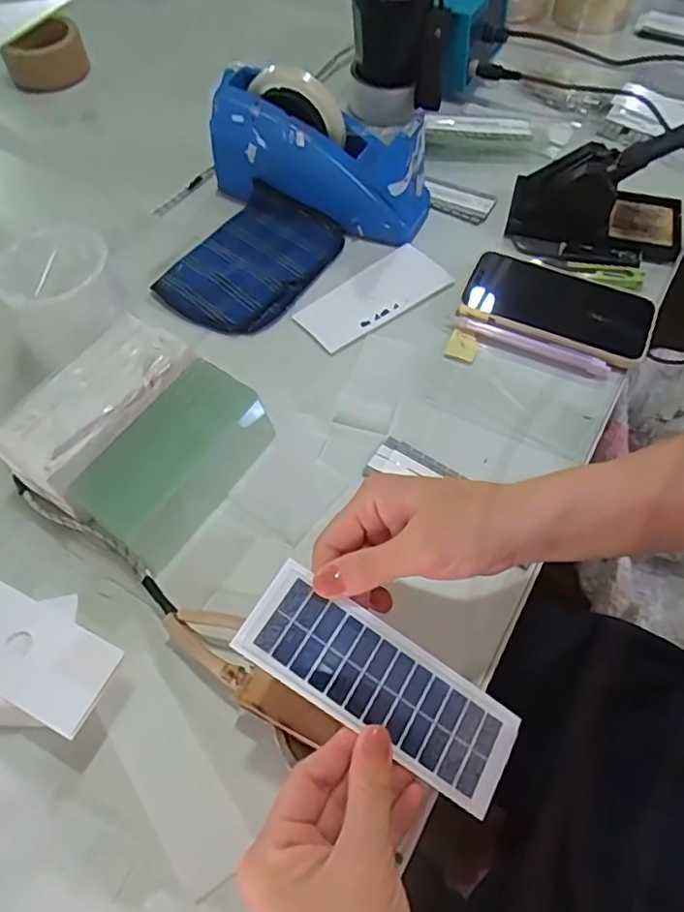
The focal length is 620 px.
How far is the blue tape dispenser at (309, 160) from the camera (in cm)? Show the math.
Opposite edges: (210, 124), (429, 192)
True span parallel to the image plane ≈ 21.5 cm
Apparent span = sqrt((429 - 210)^2 + (192 - 124)^2) = 229 px
Distance from the camera = focal length * true span / apparent span = 620 * 21.5 / 229 = 58.2 cm
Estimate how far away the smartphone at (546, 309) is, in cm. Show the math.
Opposite edges: (469, 277), (649, 340)
True span parallel to the image plane ≈ 16.7 cm
Apparent span = sqrt((649 - 469)^2 + (340 - 277)^2) = 191 px
Distance from the camera = focal length * true span / apparent span = 620 * 16.7 / 191 = 54.2 cm
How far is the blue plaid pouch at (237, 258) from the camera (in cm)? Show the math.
Opposite edges: (193, 322), (310, 208)
True span parallel to the image plane ≈ 15.2 cm
Apparent span = sqrt((310 - 193)^2 + (322 - 208)^2) = 163 px
Distance from the camera = focal length * true span / apparent span = 620 * 15.2 / 163 = 57.8 cm
